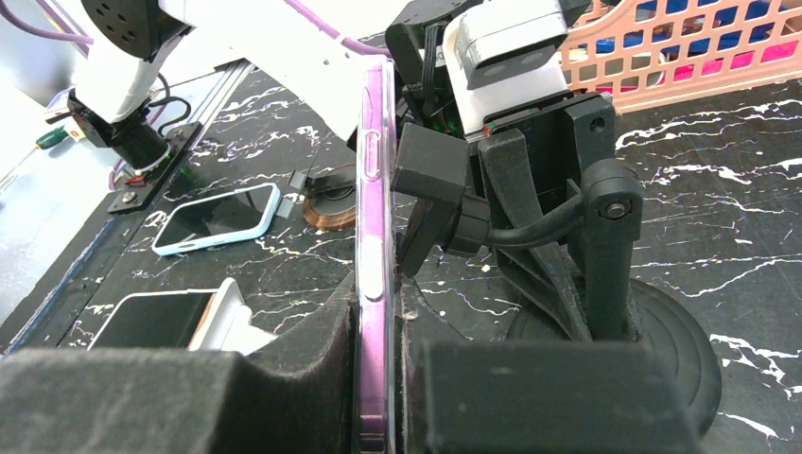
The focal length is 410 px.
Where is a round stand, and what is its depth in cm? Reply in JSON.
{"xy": [675, 336], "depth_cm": 22.6}
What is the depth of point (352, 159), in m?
0.47
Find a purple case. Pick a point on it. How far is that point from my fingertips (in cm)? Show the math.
Where the fingertips would meet: pixel (380, 279), depth ~ 14.9 cm
Purple case: pixel (376, 113), depth ~ 13.1 cm
Ahead = object depth - fingertip depth = 13.1 - 14.9 = -1.8 cm
Right of the fingertips ~ 0.0 cm
Down from the fingertips ~ -5.5 cm
Total distance = sqrt(ahead**2 + right**2 + down**2) = sqrt((-1.8)**2 + 0.0**2 + (-5.5)**2) = 5.8 cm
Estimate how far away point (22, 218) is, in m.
0.68
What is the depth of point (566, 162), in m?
0.22
